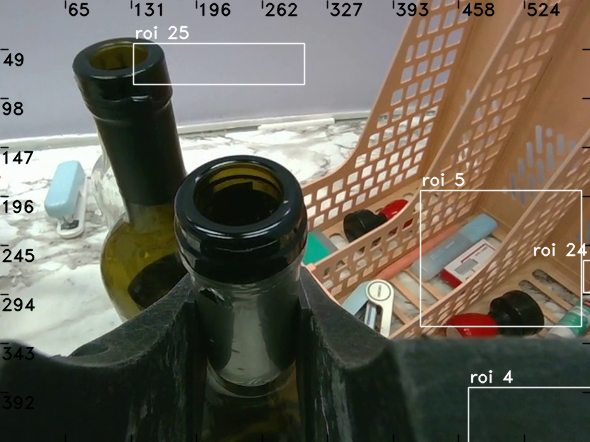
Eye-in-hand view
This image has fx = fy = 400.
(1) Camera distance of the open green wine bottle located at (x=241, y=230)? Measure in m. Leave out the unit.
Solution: 0.075
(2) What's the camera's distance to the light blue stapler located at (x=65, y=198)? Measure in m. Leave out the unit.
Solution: 0.423
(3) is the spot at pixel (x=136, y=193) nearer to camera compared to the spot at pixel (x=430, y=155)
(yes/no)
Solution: Yes.
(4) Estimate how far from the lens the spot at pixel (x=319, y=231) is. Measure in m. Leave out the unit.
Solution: 0.439
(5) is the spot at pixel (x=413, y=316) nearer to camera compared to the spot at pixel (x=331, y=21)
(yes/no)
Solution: Yes.
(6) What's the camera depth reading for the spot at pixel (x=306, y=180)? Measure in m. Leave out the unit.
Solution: 0.533
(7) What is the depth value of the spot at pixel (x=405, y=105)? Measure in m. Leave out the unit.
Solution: 0.406
